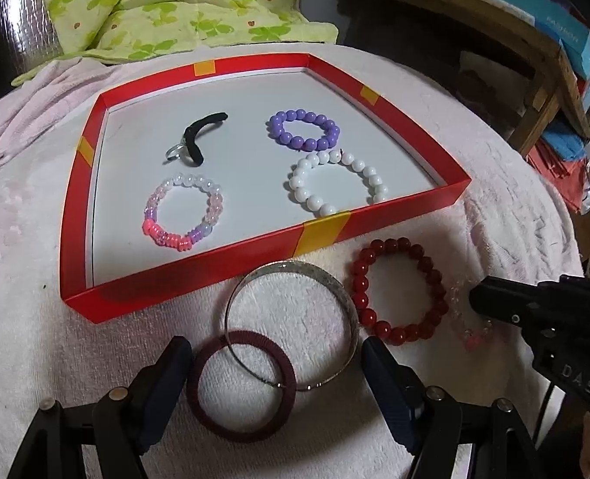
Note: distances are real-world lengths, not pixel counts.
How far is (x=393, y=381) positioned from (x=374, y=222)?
0.302ft

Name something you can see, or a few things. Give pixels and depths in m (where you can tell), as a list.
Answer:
- red box (331,231): 0.133 m
- maroon hair tie (241,385)

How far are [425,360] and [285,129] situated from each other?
0.629 feet

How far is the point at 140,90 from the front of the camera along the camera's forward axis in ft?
0.76

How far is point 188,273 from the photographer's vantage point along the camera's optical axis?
108 millimetres

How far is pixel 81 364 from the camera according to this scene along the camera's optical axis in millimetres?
93

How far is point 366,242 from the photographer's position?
15.4 cm

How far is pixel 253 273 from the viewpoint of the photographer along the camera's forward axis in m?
0.13

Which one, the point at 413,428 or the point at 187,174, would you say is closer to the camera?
the point at 413,428

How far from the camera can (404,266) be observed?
147mm

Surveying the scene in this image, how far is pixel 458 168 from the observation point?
0.585 feet

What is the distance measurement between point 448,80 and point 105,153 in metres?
0.91

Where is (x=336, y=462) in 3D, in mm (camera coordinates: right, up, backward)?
(21, -97, -86)

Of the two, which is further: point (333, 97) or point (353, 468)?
point (333, 97)

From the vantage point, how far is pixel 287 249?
0.13 metres

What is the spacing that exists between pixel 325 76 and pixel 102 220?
289 millimetres

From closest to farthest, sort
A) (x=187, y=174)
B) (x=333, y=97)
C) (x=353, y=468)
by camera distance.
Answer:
(x=353, y=468) < (x=187, y=174) < (x=333, y=97)

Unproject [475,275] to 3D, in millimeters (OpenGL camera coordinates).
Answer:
(126, -21, -153)
